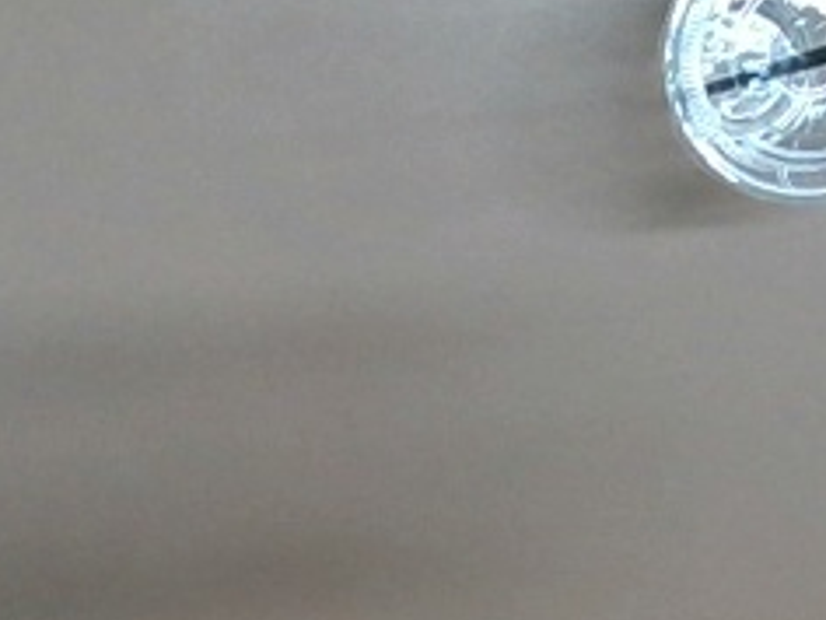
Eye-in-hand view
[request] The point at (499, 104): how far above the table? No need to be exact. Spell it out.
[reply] Zero centimetres
